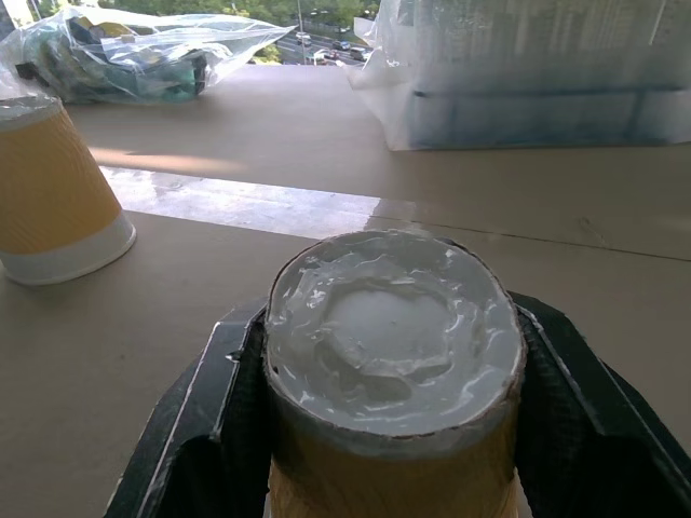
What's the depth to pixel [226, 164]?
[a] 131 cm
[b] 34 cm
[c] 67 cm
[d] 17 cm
[b] 34 cm
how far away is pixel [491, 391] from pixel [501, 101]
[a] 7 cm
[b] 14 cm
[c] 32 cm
[c] 32 cm
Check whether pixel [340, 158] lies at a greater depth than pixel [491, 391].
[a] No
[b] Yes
[b] Yes
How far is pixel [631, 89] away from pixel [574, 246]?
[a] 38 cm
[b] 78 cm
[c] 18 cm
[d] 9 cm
[c] 18 cm
